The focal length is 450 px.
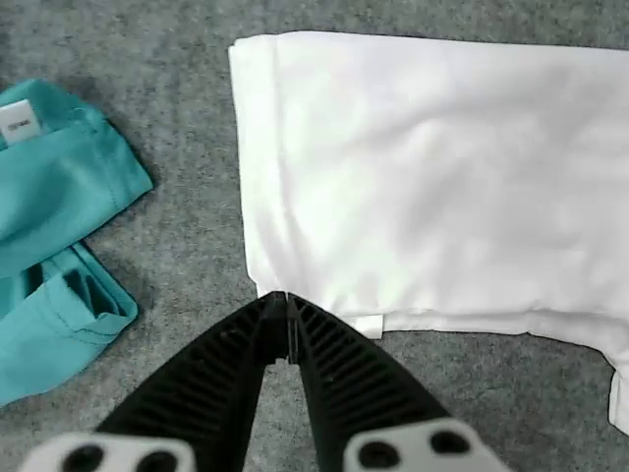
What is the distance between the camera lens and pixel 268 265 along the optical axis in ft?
0.735

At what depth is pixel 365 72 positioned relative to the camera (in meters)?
0.217

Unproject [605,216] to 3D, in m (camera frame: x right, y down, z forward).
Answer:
(0.152, -0.007, 0.224)

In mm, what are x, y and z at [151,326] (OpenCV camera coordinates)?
(-78, 49, 232)

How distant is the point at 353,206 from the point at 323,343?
0.405 feet

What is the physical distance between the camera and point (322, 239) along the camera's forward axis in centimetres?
22.2

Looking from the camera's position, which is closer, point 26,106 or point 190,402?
point 190,402

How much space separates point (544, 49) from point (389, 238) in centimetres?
11.8

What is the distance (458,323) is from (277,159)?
121mm

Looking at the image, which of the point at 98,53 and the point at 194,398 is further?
the point at 98,53

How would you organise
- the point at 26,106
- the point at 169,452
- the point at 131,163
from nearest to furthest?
the point at 169,452, the point at 26,106, the point at 131,163

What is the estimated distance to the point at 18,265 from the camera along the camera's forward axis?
0.700 feet

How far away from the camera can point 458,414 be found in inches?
9.21

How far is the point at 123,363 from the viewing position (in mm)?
234

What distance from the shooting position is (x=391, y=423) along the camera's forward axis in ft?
0.266

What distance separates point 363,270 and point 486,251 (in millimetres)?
64

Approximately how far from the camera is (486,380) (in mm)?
232

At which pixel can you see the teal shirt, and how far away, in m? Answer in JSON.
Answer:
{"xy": [59, 198], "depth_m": 0.203}
